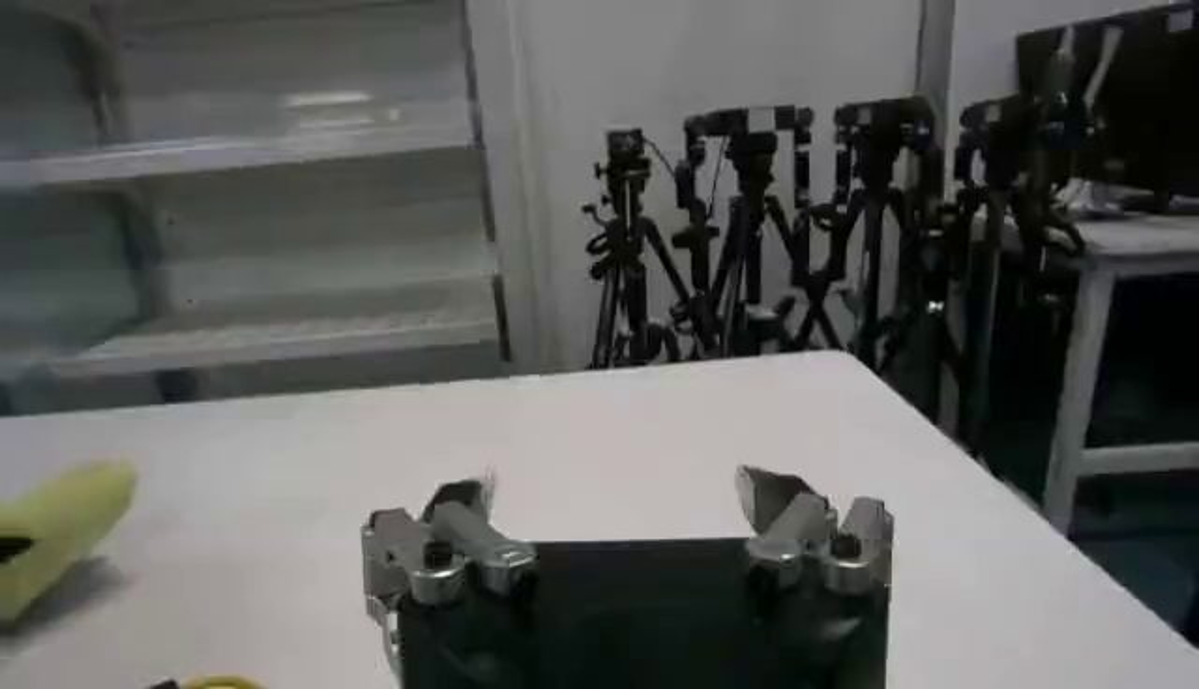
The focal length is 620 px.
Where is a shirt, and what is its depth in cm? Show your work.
Pixel: (57, 525)
Edges: (21, 494), (79, 560)
Size in pixels = sqrt((79 - 21)**2 + (560 - 494)**2) = 88 px
Physical size ~ 5.4 cm
Depth = focal length * physical size / size in pixels = 620 * 5.4 / 88 = 38.0 cm
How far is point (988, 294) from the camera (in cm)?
126.5
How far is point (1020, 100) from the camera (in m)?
1.194
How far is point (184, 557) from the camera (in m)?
0.454
